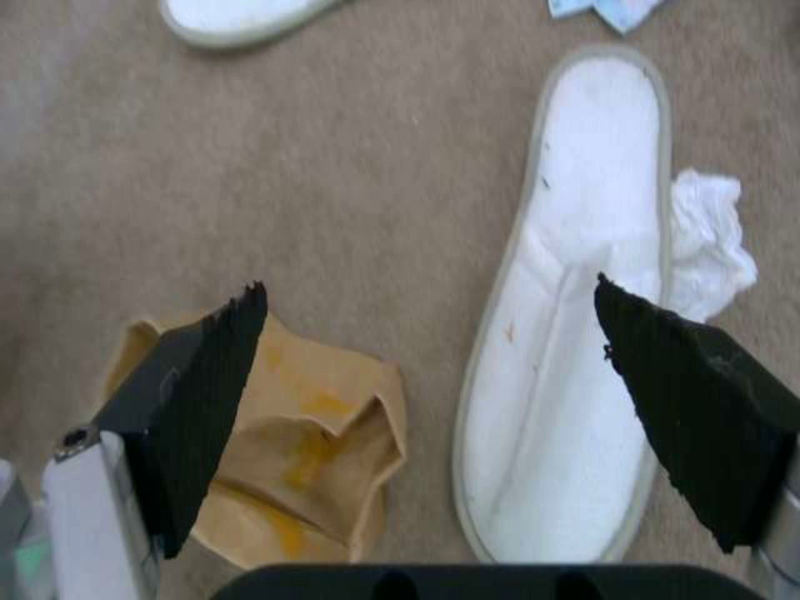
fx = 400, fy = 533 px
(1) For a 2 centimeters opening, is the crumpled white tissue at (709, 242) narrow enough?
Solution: no
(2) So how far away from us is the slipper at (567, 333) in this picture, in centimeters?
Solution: In this image, the depth of the slipper at (567, 333) is roughly 22.7 centimeters.
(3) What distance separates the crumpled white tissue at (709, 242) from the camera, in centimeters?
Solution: From the viewpoint of this photo, the crumpled white tissue at (709, 242) is 24.4 centimeters away.
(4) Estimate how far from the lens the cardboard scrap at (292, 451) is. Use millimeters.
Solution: The cardboard scrap at (292, 451) appears at a camera distance of 257 millimeters.
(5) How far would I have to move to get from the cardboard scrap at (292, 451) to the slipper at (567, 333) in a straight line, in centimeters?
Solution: The distance from the cardboard scrap at (292, 451) to the slipper at (567, 333) is 17.6 centimeters.
